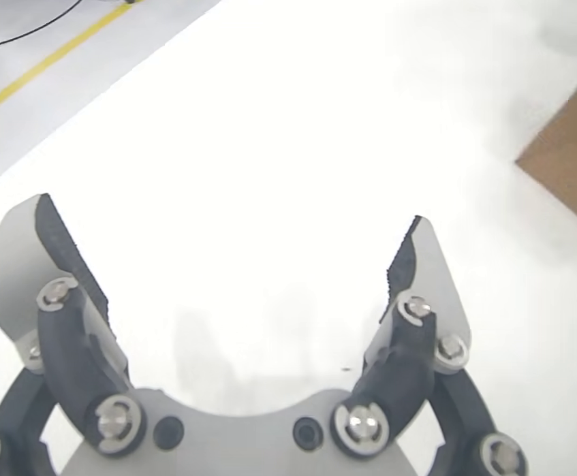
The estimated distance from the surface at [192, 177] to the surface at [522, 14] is 420mm.
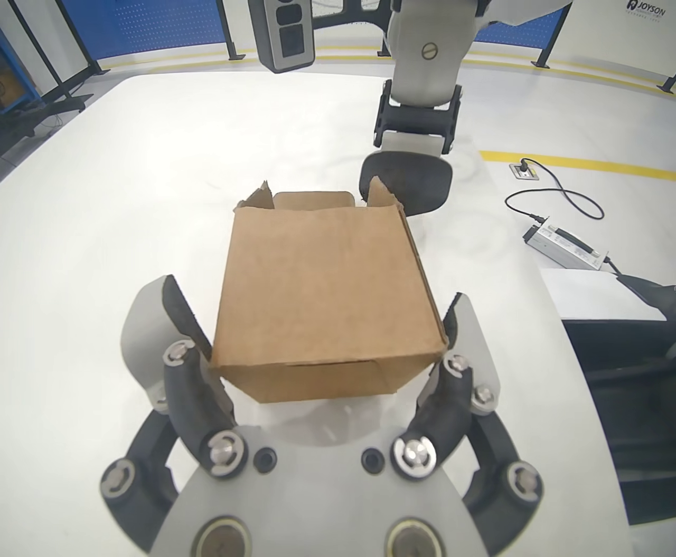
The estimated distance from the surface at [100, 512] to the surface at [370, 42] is 3161mm.
